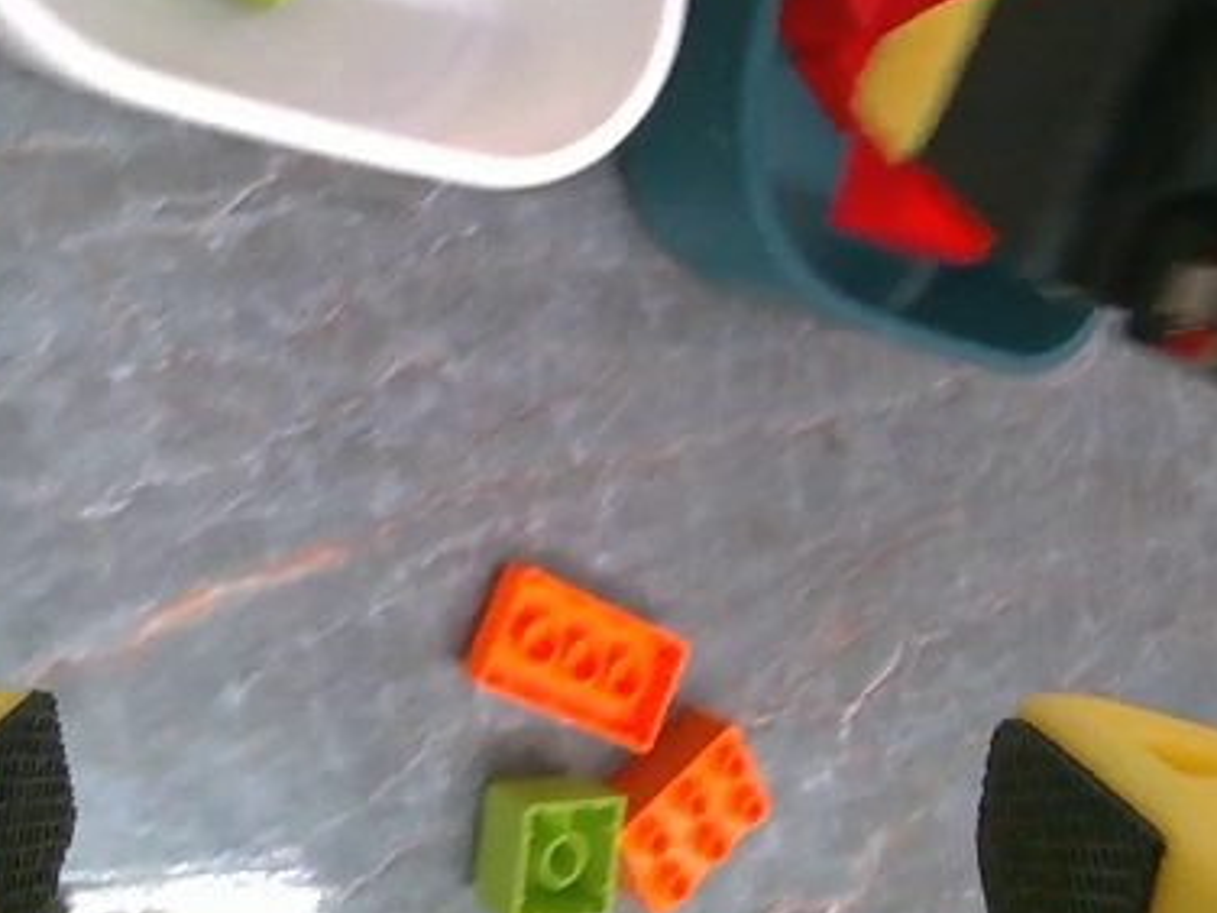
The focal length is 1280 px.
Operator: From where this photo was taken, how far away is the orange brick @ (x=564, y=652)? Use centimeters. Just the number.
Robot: 34.0
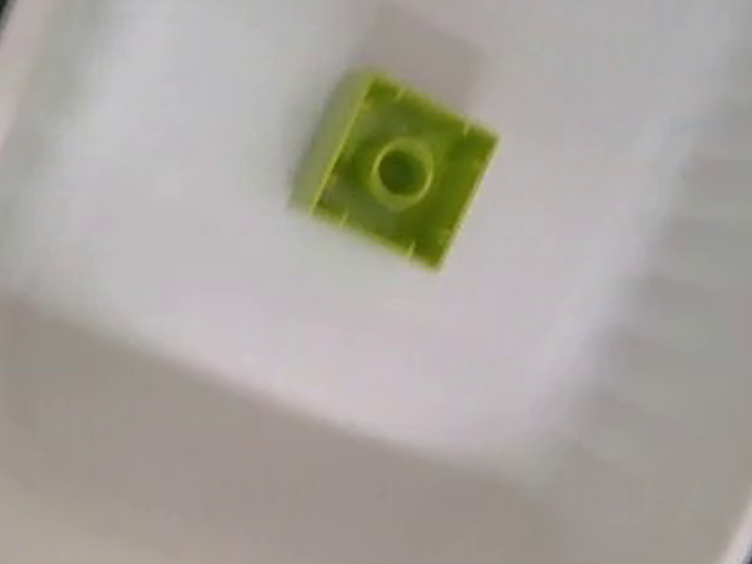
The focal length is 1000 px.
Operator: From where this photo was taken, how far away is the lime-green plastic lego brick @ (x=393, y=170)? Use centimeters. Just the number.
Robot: 20.7
